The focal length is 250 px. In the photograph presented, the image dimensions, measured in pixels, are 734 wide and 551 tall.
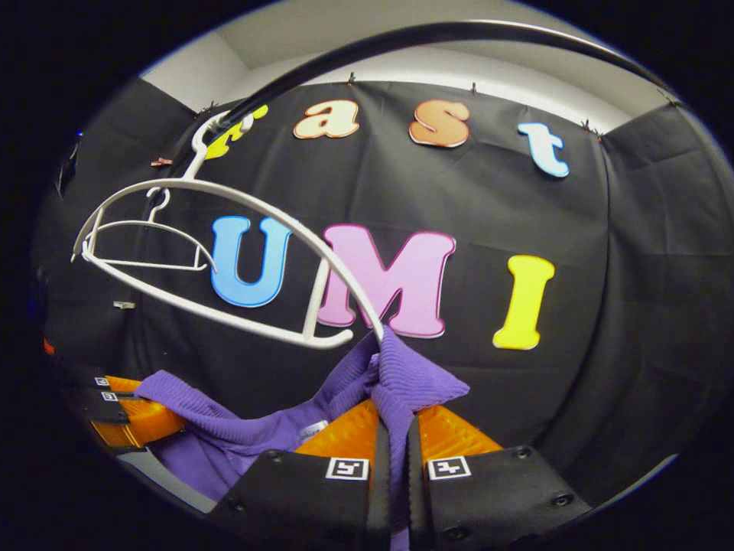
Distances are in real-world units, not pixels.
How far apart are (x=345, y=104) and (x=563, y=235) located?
2.957 ft

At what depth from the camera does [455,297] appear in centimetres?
63.1

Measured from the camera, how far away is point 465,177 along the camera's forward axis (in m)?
0.625

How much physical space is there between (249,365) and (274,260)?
0.400 meters

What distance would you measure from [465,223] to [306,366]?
65.8cm

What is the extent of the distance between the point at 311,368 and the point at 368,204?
1.847 feet

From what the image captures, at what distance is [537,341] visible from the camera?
60.2cm

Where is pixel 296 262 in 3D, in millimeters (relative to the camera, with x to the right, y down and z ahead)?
(-205, -44, 686)

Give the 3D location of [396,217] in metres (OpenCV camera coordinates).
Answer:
(0.078, -0.180, 0.650)

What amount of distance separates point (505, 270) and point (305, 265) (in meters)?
0.569

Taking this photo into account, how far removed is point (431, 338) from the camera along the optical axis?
638 millimetres

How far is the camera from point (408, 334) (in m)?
0.645

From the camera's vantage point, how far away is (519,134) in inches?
23.44

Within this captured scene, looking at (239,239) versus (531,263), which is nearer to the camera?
(531,263)

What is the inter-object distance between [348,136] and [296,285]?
21.55 inches

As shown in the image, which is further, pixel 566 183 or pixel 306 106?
pixel 306 106

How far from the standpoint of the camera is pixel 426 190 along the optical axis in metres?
0.640

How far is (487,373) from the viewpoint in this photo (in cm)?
61.7

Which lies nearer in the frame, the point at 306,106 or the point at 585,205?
the point at 585,205

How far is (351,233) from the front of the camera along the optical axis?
0.663 meters

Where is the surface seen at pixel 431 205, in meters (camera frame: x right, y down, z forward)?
(0.175, -0.222, 0.638)
